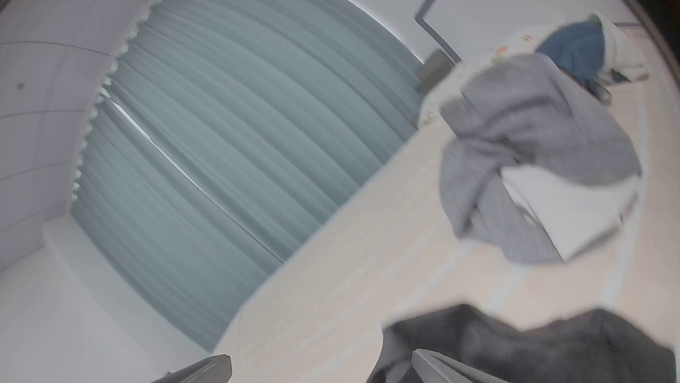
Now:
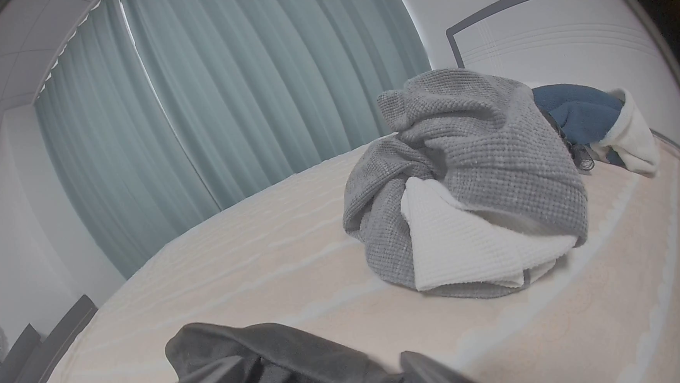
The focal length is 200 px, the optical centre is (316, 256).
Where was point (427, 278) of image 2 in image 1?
[568, 247]
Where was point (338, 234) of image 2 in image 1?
[452, 241]
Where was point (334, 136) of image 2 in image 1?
[361, 157]
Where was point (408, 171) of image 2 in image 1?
[499, 165]
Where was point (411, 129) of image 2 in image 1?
[490, 128]
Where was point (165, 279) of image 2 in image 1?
[265, 340]
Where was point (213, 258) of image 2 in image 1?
[315, 306]
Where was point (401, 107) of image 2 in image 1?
[466, 110]
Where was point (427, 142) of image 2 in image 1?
[512, 137]
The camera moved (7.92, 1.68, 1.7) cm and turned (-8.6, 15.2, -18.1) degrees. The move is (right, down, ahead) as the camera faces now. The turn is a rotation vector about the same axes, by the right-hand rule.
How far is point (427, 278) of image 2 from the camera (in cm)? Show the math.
Match in image 1: (568, 247)
Lens distortion: too large to triangulate
Estimated depth ≈ 10.3 cm
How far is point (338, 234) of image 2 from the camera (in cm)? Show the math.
Match in image 1: (452, 241)
Lens distortion: too large to triangulate
Estimated depth ≈ 23.3 cm
